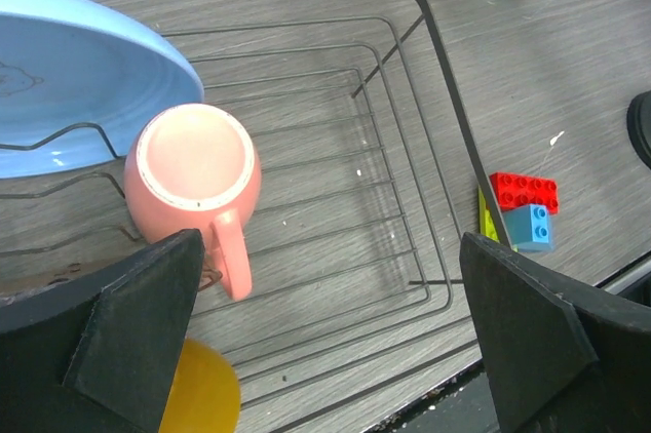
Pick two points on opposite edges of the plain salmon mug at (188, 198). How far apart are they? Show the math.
Actual span ~ 6.7 cm
Endpoints: (125, 193), (254, 205)
Span in pixels = sqrt((254 - 125)**2 + (205 - 193)**2) = 130 px
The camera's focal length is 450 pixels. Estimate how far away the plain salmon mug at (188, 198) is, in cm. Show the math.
Depth = focal length * actual span / span in pixels = 450 * 6.7 / 130 = 23.2 cm
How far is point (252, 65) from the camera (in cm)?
38.5
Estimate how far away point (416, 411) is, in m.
0.357
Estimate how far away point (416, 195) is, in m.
0.404
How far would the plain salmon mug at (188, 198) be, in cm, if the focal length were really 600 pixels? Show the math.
Depth = focal length * actual span / span in pixels = 600 * 6.7 / 130 = 30.9 cm
